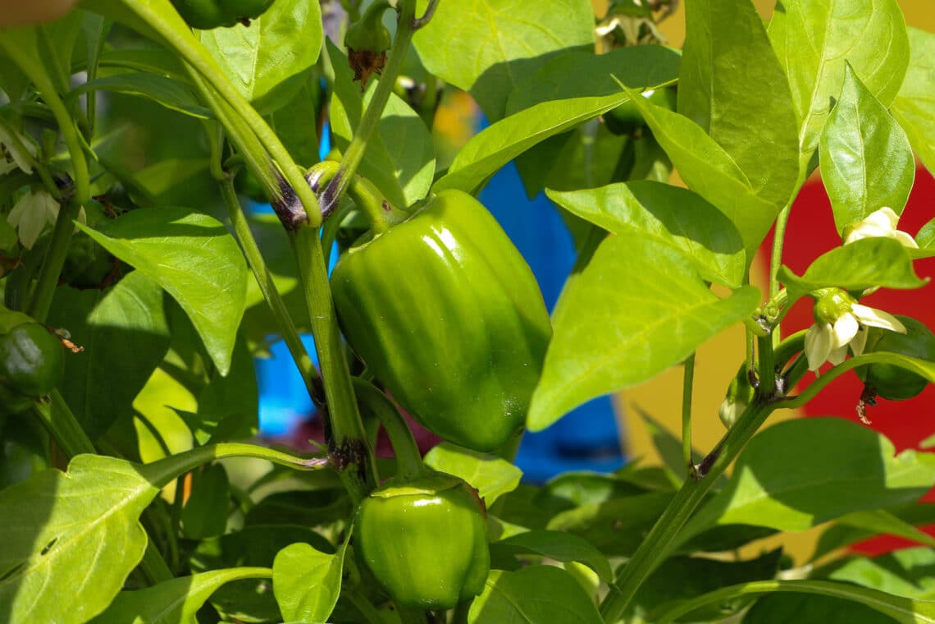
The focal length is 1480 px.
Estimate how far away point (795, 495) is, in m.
0.592
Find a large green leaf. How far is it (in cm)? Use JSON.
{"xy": [628, 323], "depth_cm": 42.2}
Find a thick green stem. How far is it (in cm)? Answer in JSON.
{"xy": [334, 370], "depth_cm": 49.7}
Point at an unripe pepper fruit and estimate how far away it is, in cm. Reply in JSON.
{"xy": [447, 319], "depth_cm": 50.8}
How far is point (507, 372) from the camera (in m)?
0.529
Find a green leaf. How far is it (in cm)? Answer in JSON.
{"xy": [522, 135], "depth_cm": 48.9}
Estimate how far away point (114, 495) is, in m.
0.495
